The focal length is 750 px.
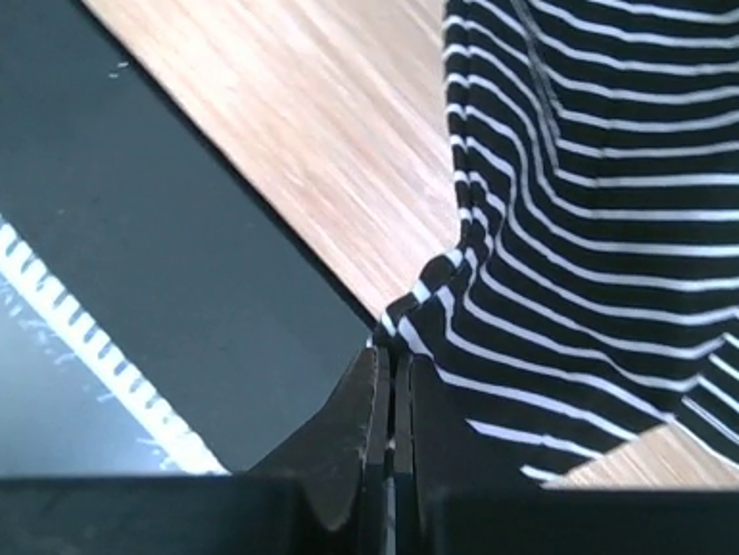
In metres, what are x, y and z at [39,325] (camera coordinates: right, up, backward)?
(-0.161, -0.023, -0.374)

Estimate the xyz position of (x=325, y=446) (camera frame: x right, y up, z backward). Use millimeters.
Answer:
(-5, -20, -90)

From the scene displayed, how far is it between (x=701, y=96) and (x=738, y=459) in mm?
134

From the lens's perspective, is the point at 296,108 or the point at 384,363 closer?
the point at 384,363

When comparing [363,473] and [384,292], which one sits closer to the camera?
[363,473]

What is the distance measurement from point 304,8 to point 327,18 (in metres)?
0.010

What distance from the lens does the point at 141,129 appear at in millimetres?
326

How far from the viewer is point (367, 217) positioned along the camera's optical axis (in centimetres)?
30.5

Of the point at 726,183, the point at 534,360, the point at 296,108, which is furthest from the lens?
the point at 296,108

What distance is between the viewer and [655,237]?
22.9 cm

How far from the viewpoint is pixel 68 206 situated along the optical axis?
1.144 feet

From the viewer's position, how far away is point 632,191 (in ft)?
0.757

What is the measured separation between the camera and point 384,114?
29.0 cm

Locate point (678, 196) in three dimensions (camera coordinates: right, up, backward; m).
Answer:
(0.094, 0.025, -0.224)

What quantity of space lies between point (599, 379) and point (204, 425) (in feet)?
0.636

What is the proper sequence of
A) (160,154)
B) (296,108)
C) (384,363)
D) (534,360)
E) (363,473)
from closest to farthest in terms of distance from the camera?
1. (363,473)
2. (384,363)
3. (534,360)
4. (296,108)
5. (160,154)

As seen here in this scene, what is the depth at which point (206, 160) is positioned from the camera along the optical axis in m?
0.320

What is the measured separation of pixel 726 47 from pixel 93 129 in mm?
255

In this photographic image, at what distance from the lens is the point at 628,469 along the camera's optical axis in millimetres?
297

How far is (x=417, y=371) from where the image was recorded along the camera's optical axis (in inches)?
4.77

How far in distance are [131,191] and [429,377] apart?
25.1cm

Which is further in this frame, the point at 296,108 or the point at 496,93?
the point at 296,108

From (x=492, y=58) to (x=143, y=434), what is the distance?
0.250m
